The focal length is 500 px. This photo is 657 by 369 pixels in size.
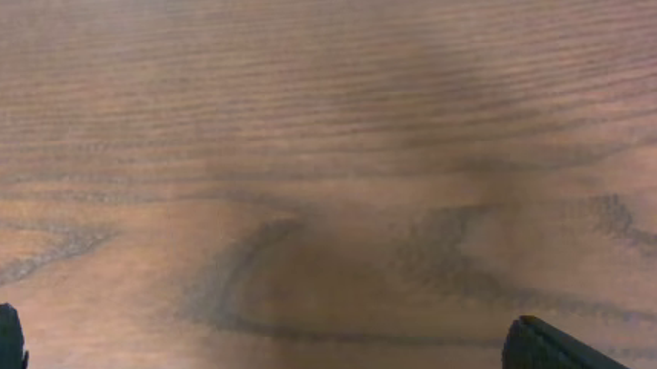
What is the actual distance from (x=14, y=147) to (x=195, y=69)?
0.306 feet

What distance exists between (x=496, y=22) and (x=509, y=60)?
24 millimetres

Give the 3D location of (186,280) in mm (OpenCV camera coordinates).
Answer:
(-58, 39, 196)

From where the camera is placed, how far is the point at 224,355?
0.609ft

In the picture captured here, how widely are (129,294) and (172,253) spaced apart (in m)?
0.023

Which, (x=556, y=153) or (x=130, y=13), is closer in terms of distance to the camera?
(x=556, y=153)

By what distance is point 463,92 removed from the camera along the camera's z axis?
0.241 metres

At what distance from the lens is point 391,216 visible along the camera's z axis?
21.3 centimetres

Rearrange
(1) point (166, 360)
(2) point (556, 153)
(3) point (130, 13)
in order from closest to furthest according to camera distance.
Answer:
(1) point (166, 360), (2) point (556, 153), (3) point (130, 13)

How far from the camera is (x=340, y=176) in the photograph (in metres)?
0.219

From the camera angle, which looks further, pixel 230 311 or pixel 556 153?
pixel 556 153

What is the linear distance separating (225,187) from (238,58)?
0.070 meters

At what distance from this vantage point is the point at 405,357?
191 millimetres

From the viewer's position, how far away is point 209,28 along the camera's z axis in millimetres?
249

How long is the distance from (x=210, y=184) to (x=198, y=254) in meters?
0.032

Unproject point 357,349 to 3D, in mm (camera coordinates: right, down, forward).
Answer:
(10, 62, 191)

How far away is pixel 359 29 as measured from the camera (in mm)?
253

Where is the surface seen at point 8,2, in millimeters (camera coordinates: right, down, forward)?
(-177, -101, 250)

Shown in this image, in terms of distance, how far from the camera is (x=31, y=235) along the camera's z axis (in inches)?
7.80

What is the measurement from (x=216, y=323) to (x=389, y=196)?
0.088m

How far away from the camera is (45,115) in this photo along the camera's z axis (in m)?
0.223

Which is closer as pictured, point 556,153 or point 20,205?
point 20,205

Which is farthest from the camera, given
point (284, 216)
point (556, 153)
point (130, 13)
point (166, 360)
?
point (130, 13)
